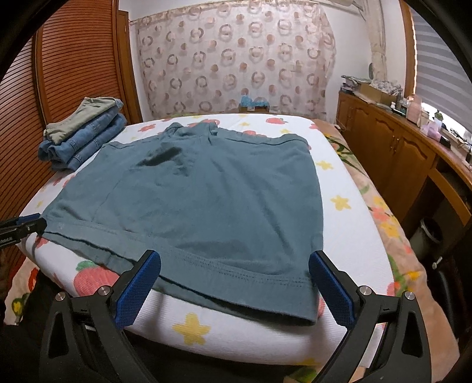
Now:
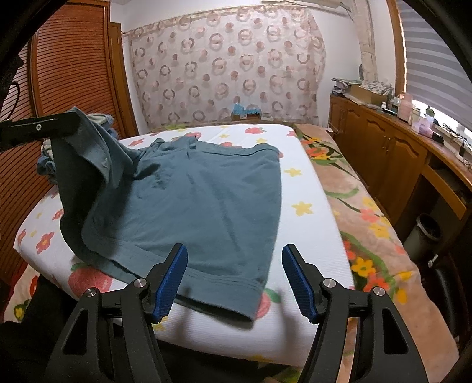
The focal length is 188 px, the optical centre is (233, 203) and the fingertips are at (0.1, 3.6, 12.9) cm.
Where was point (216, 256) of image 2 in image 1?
[264, 253]
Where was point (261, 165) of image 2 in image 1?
[293, 156]
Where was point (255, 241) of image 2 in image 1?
[302, 236]
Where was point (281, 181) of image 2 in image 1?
[317, 173]
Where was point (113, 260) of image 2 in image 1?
[131, 259]
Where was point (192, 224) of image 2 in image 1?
[228, 216]
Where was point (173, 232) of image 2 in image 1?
[207, 225]
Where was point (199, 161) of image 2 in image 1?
[224, 148]
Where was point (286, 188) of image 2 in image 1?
[320, 181]
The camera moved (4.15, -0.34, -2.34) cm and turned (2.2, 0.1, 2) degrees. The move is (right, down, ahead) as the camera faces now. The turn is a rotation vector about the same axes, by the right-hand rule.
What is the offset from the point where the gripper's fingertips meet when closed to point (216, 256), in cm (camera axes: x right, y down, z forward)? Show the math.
Same point in image 1: (264, 253)
Lens distortion: small
Corrected for the turn = (264, 253) rotated by (-2.2, -0.1, -2) degrees = (266, 260)
Parallax in x = 266 - 216 = 50 px
Pixels from centre = 266 - 233 = 33 px
Depth = (focal length × move right - pixels from centre × move ahead) / parallax = (188 × 4.15 - 33 × (-2.34)) / 50 = (780.2 - (-77.22)) / 50 = 857.42 / 50 = 17.1 cm
Right of the camera ≈ -1.6 cm
Down from the camera ≈ 5.0 cm
From the fingertips = (right, down, depth) - fingertips = (-1.6, 5.0, 17.1) - (0.1, 3.6, 12.9) = (-1.7, 1.4, 4.2) cm
Is that point where the fingertips would close? no
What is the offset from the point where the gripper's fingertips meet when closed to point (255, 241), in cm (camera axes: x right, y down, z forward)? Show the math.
Same point in image 1: (302, 236)
Lens distortion: too large to triangulate
Depth by eye ≈ 18.2 cm
Right of the camera = (x - centre x) × depth / focal length = (255 - 233) × 18.2 / 188 = 2.1 cm
Down from the camera = (y - centre y) × depth / focal length = (241 - 203) × 18.2 / 188 = 3.7 cm
From the fingertips = (right, down, depth) - fingertips = (2.1, 3.7, 18.2) - (0.1, 3.6, 12.9) = (2.0, 0.1, 5.3) cm
Is that point where the fingertips would close? no
